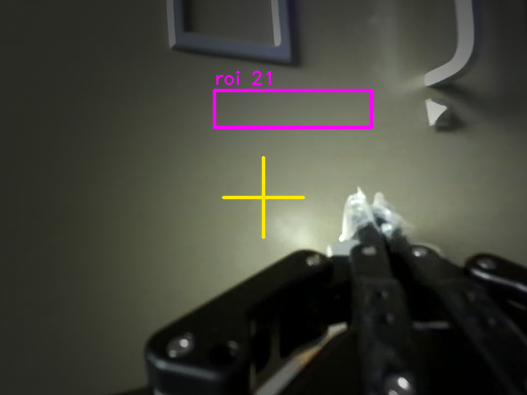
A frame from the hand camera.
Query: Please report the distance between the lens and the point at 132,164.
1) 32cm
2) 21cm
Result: 2
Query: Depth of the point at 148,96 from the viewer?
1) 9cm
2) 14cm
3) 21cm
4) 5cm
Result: 3
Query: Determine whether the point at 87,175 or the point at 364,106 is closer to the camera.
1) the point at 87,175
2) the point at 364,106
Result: 1
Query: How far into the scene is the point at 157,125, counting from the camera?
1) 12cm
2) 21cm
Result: 2
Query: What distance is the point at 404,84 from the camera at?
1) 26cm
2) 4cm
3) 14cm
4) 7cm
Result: 1
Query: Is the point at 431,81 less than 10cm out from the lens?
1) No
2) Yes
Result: 1
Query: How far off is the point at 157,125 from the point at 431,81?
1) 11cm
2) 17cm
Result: 2
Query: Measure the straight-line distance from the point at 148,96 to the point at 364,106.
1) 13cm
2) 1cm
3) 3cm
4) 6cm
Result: 1
